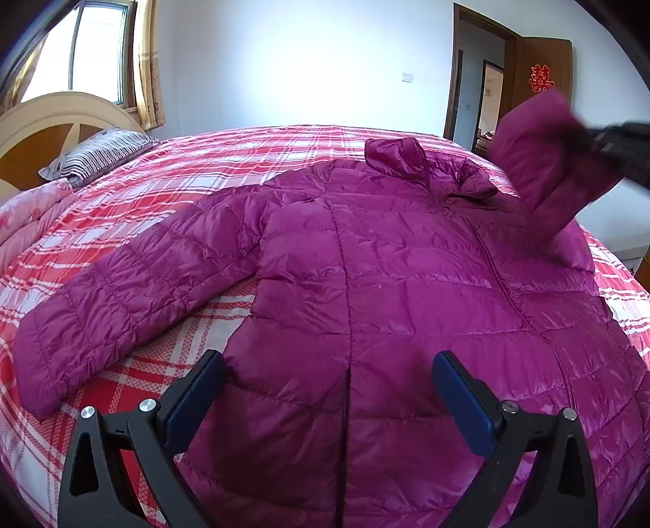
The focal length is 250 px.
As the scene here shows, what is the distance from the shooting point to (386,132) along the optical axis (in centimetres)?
103.1

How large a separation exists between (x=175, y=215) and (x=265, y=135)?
697mm

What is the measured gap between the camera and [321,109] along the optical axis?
1771 mm

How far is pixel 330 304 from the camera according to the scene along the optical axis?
0.152m

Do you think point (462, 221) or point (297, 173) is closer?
point (462, 221)

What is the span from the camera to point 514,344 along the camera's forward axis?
127 millimetres

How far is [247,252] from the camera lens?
0.207 metres

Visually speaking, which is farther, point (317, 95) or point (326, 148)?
point (317, 95)

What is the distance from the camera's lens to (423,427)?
0.097 meters

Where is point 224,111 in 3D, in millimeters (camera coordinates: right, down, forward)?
(-901, -1468, 1686)

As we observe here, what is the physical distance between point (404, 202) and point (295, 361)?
0.738 feet

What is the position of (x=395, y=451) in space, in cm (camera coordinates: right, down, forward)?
(3.1, 7.8, 9.0)

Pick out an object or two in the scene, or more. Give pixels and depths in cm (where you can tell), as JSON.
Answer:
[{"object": "open brown door", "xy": [540, 73]}, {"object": "bed", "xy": [203, 162], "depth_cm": 51.6}, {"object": "striped pillow", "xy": [101, 154]}, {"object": "pink quilt", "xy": [25, 219]}, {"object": "magenta quilted puffer jacket", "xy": [385, 275], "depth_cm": 17.1}]

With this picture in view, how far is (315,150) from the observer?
0.569 m

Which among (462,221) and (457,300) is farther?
(462,221)

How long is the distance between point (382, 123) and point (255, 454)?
2362 mm

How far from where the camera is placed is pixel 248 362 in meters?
0.117

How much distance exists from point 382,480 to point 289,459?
0.138ft
